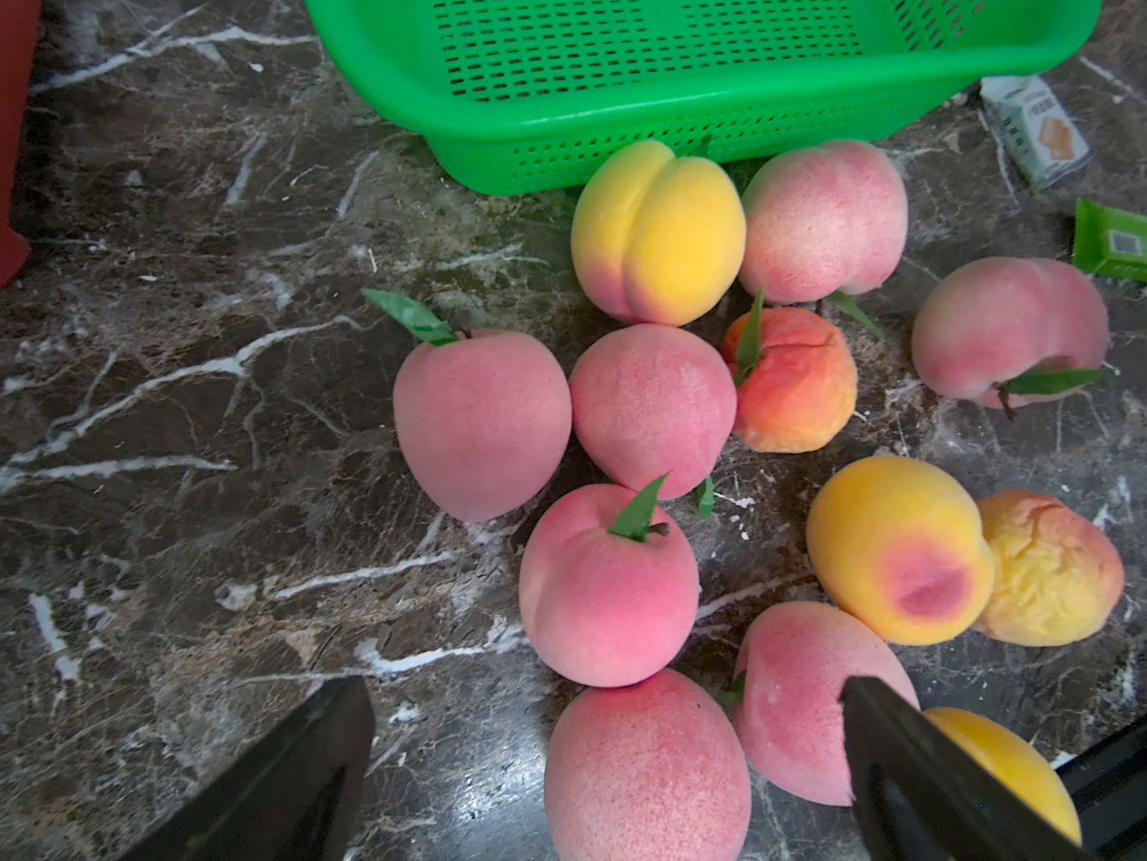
Which direction, right or left in the image, do you nudge the pink peach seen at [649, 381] to move it farther from the leaf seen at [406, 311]?
A: left
B: right
-> B
After a horizontal flip of the picture, would the leaf sit further to the left or right than the pink peach?
A: left
B: right
-> B
